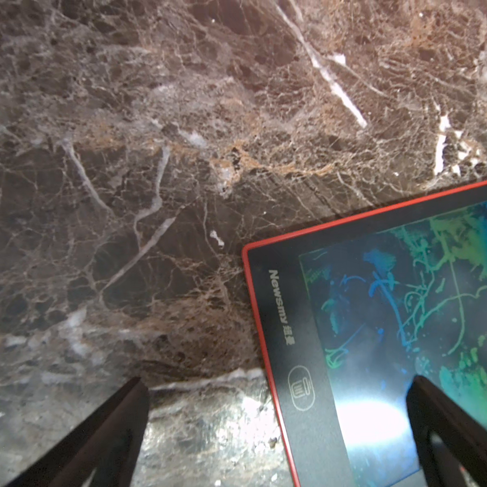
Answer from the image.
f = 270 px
Q: How much does the wrist need to advance for the fingertips to be even with the writing tablet located at (440, 286)? Give it in mm. Answer in JSON.
A: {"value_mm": 66}
Q: From the jaws, how far left or right is the writing tablet located at (440, 286)? Give it in mm. Answer in JSON. Positive means right.
A: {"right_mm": 95}
